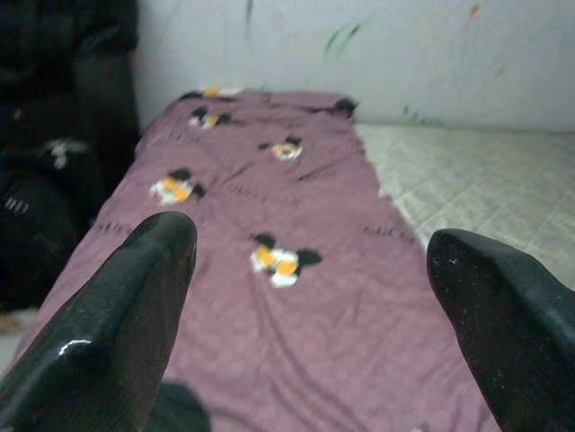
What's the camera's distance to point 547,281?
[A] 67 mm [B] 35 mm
A
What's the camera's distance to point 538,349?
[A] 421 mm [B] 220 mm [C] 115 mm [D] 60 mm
D
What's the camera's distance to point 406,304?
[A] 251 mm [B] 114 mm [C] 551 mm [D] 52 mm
C
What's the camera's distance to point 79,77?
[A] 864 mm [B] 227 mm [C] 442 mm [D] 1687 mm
A
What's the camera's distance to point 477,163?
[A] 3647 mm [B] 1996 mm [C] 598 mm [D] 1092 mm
D
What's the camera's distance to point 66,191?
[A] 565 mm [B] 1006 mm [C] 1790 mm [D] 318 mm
B
